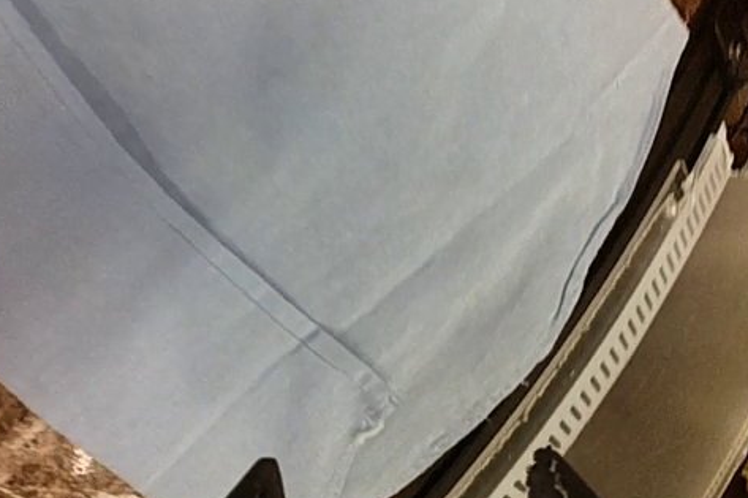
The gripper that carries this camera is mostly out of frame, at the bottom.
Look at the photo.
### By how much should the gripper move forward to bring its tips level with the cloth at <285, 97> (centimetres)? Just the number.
11.3

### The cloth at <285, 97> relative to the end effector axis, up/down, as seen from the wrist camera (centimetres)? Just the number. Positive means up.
4.4

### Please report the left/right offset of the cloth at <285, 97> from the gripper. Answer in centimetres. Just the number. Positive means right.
-4.0

